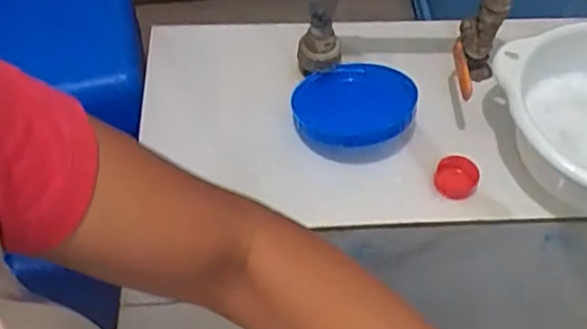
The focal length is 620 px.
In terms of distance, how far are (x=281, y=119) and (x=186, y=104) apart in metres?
0.10

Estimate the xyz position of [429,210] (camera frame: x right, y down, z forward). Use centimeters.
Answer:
(12.6, 4.3, 57.4)

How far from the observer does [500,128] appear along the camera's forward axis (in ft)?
2.09

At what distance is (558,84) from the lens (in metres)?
0.64

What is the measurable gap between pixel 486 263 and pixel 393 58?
240 millimetres

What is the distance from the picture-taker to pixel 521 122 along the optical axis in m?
0.54

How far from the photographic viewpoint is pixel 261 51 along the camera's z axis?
0.67 m

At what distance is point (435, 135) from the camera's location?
2.038ft

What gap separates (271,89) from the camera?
2.124 feet

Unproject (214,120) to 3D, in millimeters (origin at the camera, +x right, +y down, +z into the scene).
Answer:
(-81, -45, 636)

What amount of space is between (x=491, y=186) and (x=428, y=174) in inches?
2.37

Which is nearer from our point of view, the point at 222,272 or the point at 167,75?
the point at 222,272

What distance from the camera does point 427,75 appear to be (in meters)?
0.67

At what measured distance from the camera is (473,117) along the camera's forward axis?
2.145 ft

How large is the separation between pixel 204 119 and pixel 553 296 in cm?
40.3

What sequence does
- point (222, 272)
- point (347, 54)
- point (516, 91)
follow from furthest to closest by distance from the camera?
point (347, 54)
point (516, 91)
point (222, 272)

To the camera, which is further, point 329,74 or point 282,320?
point 329,74

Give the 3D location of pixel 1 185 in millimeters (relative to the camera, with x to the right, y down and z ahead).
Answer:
(-114, 8, 242)

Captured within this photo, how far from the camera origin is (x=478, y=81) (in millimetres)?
663

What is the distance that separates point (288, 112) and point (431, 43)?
0.20m

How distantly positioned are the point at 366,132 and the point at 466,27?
0.523 ft

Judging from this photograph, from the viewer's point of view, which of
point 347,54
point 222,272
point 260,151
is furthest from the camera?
point 347,54

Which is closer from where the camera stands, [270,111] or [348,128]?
[348,128]
